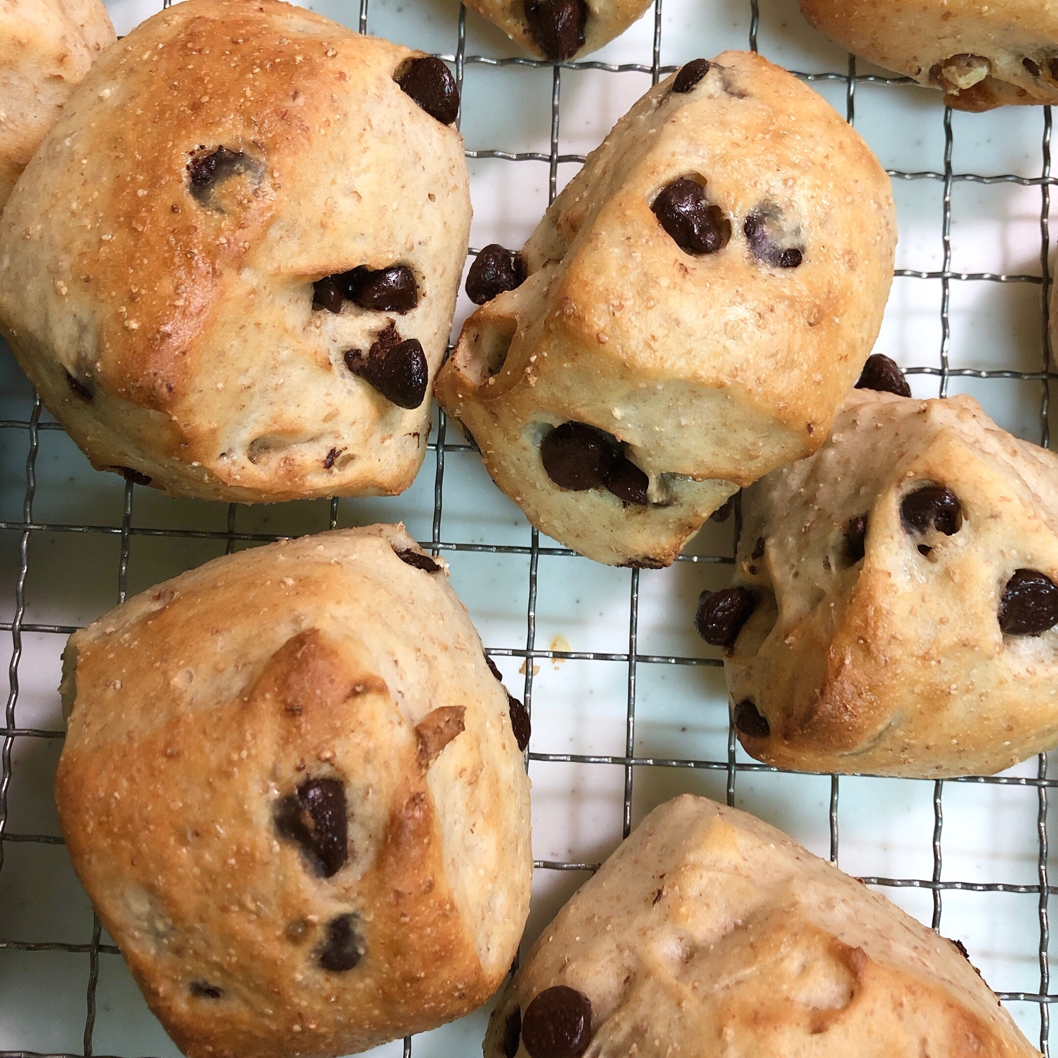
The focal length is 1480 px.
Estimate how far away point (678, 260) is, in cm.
20.1
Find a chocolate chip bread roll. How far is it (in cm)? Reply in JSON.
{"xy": [677, 310], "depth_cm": 19.9}
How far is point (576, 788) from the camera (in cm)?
25.0
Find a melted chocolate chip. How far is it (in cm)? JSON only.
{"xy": [316, 823], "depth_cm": 19.2}
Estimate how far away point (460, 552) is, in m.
0.252
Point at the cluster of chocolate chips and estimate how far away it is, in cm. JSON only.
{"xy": [591, 462], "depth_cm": 21.4}
